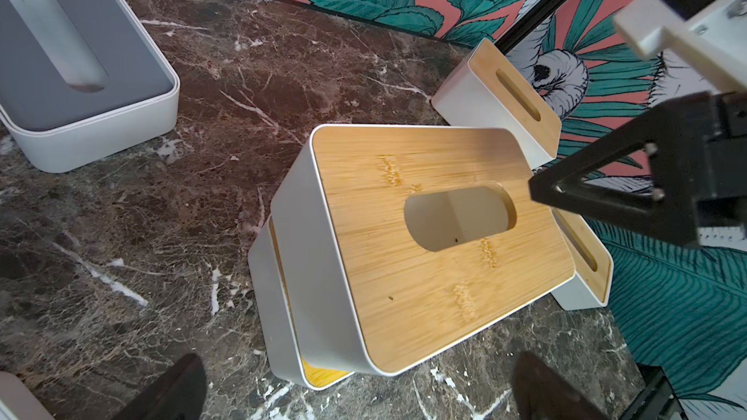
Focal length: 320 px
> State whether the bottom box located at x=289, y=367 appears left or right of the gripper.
Left, as far as I can tell.
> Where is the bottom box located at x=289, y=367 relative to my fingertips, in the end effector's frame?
The hand-frame displacement from the fingertips to the bottom box located at x=289, y=367 is 49 mm to the left, 129 mm down and 92 mm forward.
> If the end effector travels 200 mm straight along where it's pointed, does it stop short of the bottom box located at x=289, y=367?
No.
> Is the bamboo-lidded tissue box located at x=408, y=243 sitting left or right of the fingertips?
It's right for the bamboo-lidded tissue box located at x=408, y=243.
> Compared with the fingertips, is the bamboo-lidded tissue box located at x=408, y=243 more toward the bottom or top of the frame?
The bamboo-lidded tissue box located at x=408, y=243 is nearer the top of the frame than the fingertips.
